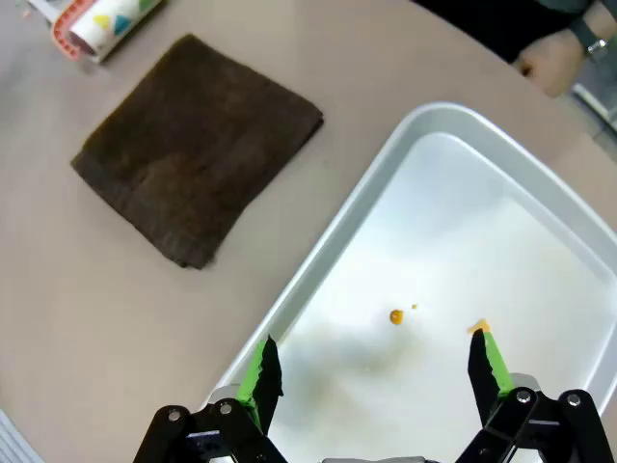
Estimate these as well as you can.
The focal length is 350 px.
Say how far the silver tray at 540,193 is from the spot at pixel 318,204. Give it in metres. Answer: 0.190 metres
So how far away from us is the silver tray at 540,193 in this picture (metres)? Answer: 0.249 metres
Find the real distance, not the image one, between the spot at pixel 171,422 and the spot at pixel 335,14. Give it in metres. Answer: 0.338 metres
What distance separates the spot at pixel 260,106 from the spot at pixel 44,286 (metres)? Answer: 0.242 metres
Would you say the spot at pixel 335,14 lies more than 0.36 metres from where the camera is? (Y/N) Answer: N
what depth is the spot at pixel 260,106 at
Give it in metres. Answer: 0.257 metres
Compute the depth of the spot at pixel 318,204 in camera coordinates. Give it in metres. Answer: 0.255 metres
